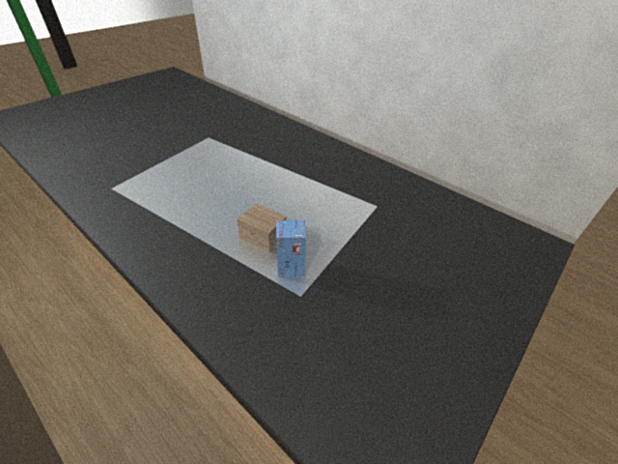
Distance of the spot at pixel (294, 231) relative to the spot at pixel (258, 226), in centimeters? 9cm
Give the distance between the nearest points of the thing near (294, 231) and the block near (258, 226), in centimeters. 2cm
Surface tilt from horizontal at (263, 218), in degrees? 0°
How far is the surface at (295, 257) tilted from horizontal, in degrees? 90°
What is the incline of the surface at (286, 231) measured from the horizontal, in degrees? 0°
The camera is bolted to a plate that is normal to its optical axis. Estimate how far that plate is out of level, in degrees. 47°
